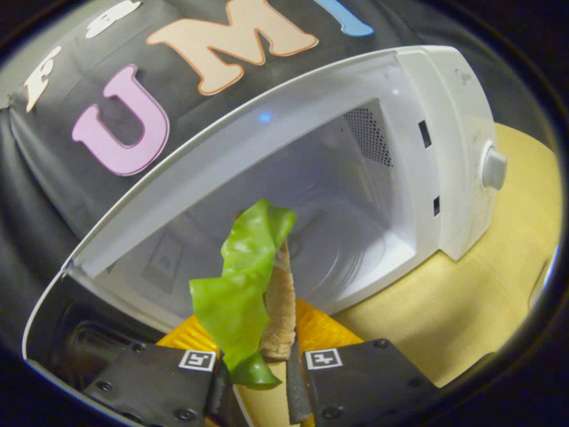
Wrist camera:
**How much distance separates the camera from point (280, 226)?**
11.3 cm

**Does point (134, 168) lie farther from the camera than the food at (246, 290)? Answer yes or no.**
yes

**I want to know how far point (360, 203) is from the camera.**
26.7 cm

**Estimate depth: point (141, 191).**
8.7 cm

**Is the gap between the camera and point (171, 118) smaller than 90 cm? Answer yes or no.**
yes

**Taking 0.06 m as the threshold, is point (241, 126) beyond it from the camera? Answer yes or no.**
yes

